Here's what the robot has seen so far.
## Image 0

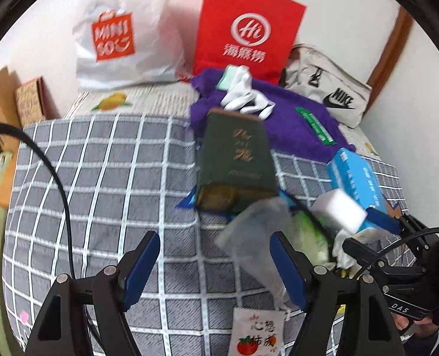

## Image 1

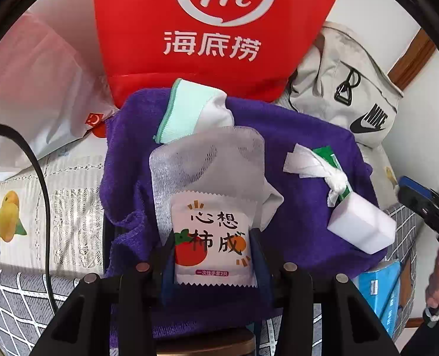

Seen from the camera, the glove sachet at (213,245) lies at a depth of 98 mm.
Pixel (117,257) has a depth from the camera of 102 mm.
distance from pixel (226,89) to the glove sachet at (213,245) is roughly 179 mm
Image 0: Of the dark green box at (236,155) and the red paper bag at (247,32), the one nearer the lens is the dark green box.
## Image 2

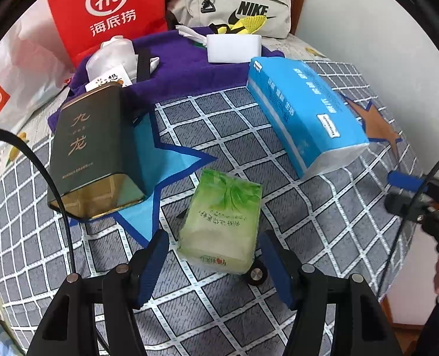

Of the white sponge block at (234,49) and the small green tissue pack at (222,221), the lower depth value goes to the small green tissue pack.
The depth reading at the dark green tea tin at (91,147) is 110 mm.
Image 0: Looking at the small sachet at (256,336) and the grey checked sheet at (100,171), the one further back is the grey checked sheet.
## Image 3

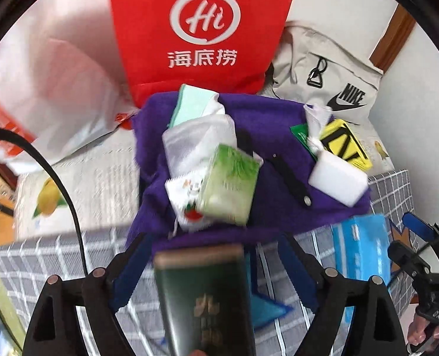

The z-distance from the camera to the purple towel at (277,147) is 269 mm.
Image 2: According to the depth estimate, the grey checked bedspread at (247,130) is 203 mm from the camera.
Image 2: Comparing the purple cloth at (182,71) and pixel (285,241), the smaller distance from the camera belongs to pixel (285,241).
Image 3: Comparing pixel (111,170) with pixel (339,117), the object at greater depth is pixel (339,117).
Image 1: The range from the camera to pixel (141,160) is 161 mm.
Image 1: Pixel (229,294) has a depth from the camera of 127 mm.
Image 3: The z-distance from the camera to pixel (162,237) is 174 mm.
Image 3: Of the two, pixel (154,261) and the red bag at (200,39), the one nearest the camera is pixel (154,261).
